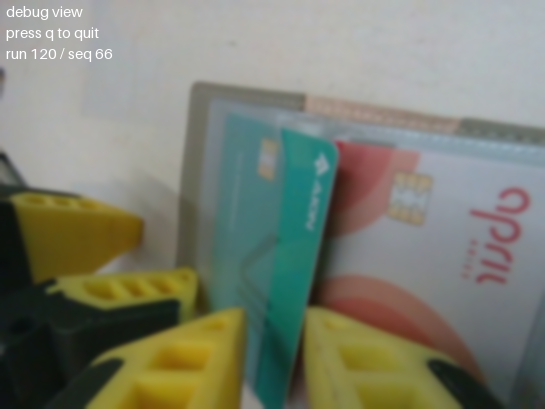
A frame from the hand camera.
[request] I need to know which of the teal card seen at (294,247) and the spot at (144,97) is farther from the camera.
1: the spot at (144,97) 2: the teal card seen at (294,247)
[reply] 1
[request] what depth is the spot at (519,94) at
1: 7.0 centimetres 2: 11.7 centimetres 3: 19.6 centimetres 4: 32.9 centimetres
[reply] 1
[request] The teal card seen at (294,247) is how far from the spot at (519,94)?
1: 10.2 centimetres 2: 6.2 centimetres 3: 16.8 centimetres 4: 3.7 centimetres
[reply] 2
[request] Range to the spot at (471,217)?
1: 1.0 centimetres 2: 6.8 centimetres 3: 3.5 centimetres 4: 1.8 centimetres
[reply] 2
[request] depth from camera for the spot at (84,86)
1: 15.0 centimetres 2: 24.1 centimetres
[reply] 2
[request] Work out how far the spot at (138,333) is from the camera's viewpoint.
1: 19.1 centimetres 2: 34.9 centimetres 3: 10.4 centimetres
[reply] 3
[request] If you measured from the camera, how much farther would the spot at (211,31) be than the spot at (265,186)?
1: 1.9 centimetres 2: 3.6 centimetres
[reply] 2
